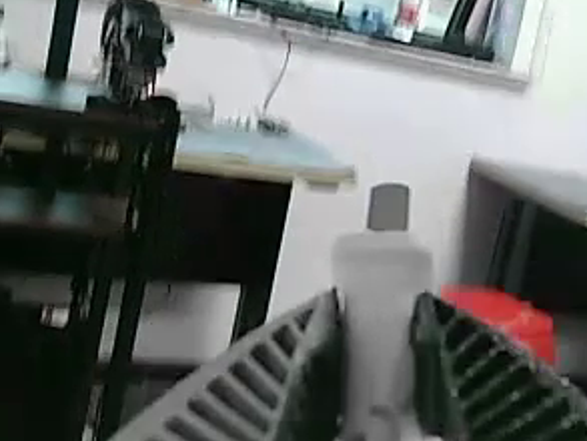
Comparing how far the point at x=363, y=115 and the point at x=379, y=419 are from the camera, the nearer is the point at x=379, y=419.
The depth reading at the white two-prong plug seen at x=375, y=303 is 12.2cm.
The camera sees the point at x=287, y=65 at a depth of 190.7cm.
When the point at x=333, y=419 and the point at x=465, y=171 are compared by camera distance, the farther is the point at x=465, y=171.
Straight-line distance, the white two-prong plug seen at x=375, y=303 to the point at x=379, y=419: 1.5cm.
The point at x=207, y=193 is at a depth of 151.6cm.
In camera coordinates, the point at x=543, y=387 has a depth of 10.4cm.
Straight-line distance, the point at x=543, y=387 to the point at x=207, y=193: 142.4cm.
